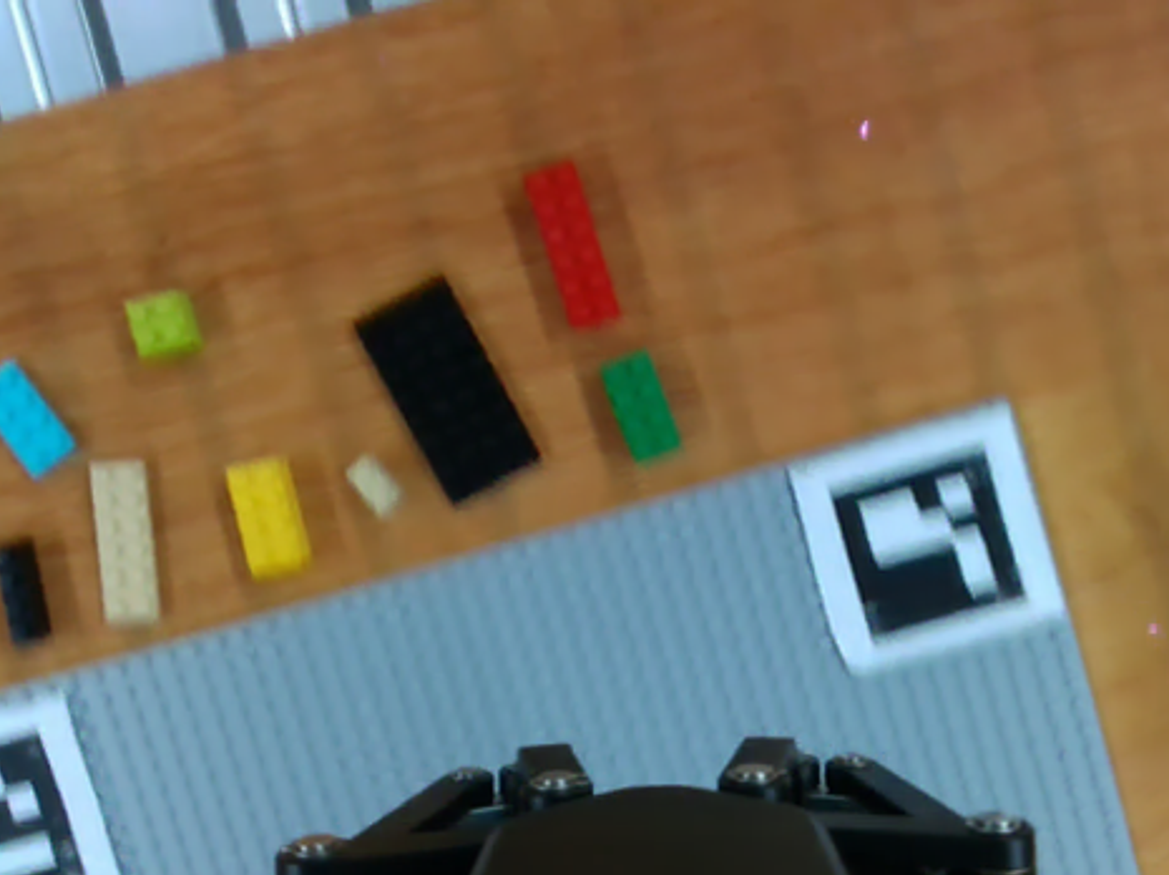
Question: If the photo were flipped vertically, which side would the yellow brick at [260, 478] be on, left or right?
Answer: left

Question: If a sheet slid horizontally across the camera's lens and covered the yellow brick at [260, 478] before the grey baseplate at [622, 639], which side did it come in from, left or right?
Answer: left

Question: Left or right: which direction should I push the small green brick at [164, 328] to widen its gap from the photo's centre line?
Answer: left

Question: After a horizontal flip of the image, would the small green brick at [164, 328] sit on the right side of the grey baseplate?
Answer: yes

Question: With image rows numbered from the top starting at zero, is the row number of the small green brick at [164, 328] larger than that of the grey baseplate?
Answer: no

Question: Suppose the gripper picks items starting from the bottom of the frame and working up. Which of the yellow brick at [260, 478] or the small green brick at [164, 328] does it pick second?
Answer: the small green brick

